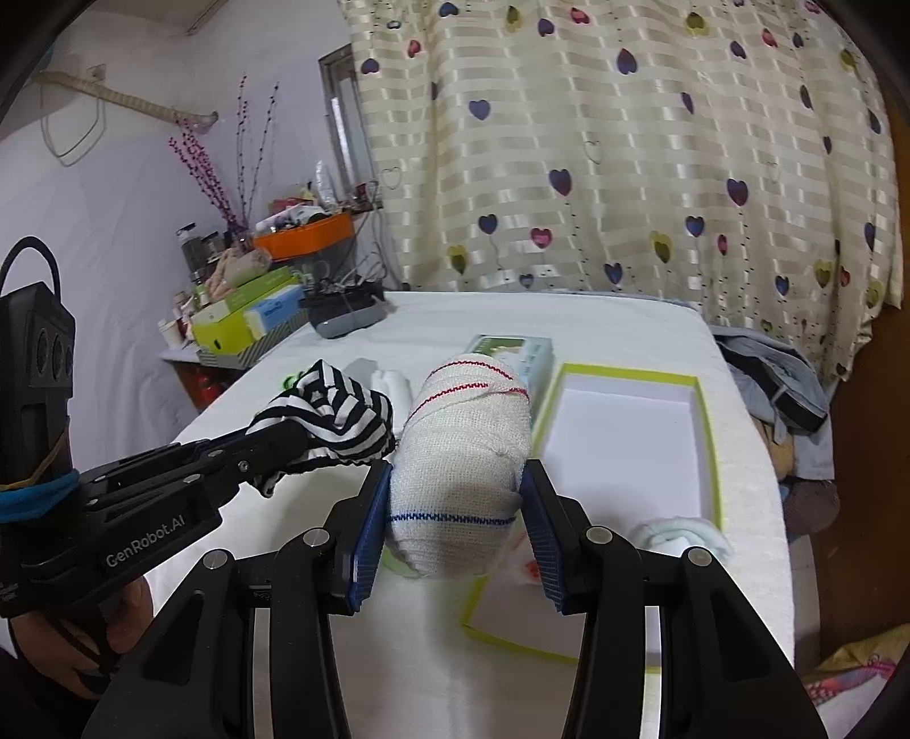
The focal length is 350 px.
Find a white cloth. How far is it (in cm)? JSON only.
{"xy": [466, 442], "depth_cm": 10.6}
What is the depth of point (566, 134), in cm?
55.4
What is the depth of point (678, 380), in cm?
31.0
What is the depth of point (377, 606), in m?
0.210
